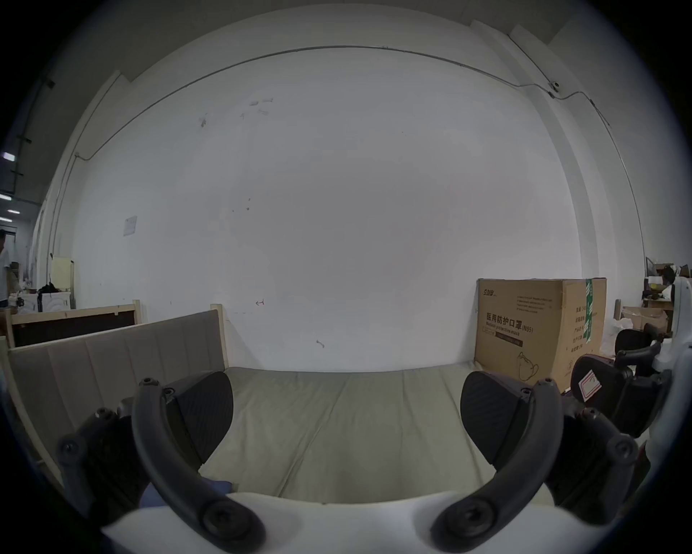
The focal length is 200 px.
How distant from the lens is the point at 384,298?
1060mm

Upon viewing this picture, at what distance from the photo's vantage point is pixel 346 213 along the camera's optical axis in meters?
1.06

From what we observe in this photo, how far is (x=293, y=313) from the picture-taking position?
106.4cm

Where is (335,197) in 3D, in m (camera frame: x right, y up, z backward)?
(-0.060, 0.439, -1.064)

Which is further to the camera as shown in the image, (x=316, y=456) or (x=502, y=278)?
(x=502, y=278)

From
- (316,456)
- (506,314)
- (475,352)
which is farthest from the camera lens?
(475,352)

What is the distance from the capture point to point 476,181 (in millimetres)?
1052

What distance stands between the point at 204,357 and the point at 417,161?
1.60m

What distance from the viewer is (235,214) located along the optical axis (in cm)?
106.9

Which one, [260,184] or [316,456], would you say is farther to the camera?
[260,184]

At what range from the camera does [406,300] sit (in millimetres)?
1060

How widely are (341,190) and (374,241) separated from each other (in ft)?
1.11

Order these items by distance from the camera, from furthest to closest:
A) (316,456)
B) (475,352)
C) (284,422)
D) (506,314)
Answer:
(475,352)
(506,314)
(284,422)
(316,456)

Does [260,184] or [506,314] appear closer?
[506,314]

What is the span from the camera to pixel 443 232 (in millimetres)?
1058

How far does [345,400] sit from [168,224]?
1.59m

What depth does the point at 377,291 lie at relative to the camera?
106.1cm

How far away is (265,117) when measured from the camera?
3.523 ft

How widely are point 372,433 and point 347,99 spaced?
1.82 meters

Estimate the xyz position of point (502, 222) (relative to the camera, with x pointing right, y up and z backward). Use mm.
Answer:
(1017, 362, -1050)

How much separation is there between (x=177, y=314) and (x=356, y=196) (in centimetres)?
139.0

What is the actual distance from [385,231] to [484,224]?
64.3 cm

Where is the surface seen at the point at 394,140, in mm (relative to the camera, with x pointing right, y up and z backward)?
(299, 848, -1061)
